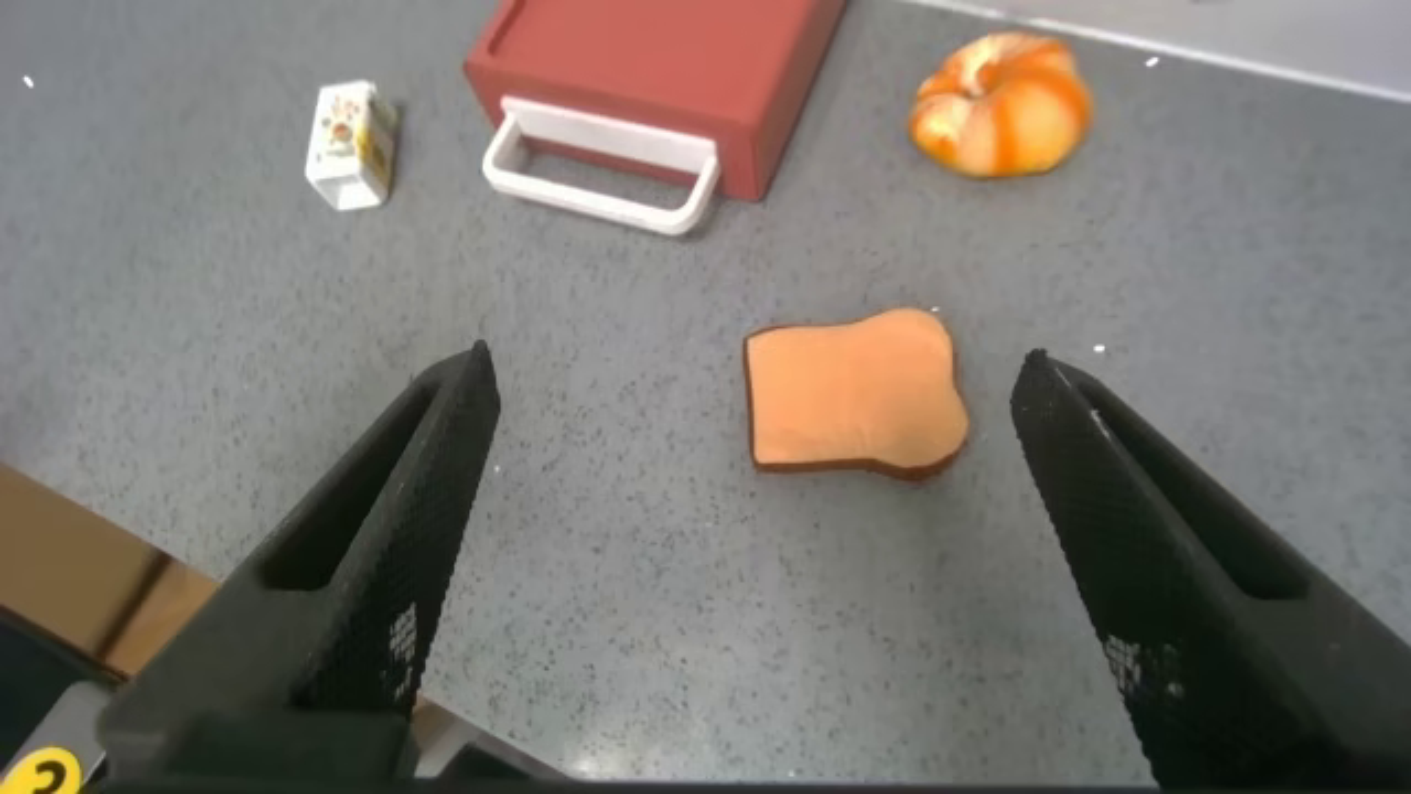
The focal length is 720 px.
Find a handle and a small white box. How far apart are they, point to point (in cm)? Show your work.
Handle: at (633, 142), depth ~ 44.8 cm
Small white box: at (356, 120), depth ~ 49.3 cm
Offset in the image plane ~ 20.0 cm
Depth offset = 49.3 - 44.8 = 4.5 cm
Distance = sqrt(offset in the image plane**2 + depth offset**2) = sqrt(20.0**2 + 4.5**2) = 20.5 cm
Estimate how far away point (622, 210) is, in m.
0.434
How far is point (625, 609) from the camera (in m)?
0.390
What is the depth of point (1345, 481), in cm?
36.6
